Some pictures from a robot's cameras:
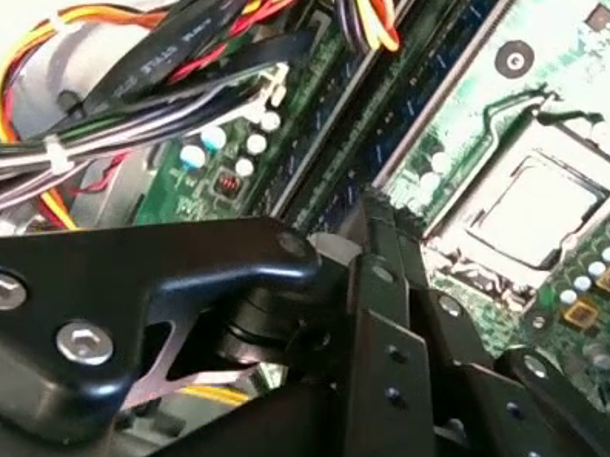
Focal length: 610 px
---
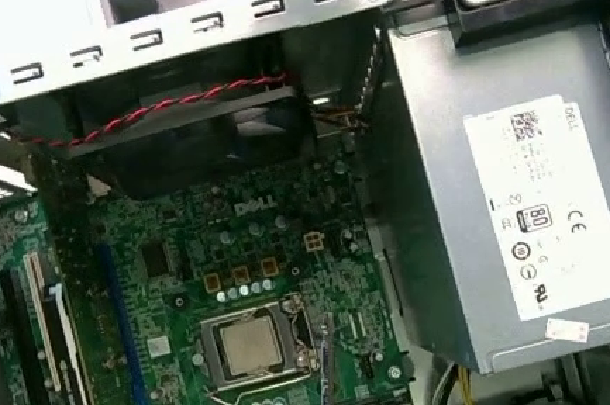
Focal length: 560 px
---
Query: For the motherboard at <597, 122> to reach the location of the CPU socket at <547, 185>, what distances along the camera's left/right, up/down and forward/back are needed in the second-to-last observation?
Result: Left: 1.3 centimeters, down: 1.9 centimeters and forward: 0.9 centimeters.
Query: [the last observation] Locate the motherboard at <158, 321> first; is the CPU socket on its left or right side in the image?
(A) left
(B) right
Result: B
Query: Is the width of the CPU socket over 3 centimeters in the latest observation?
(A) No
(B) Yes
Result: B
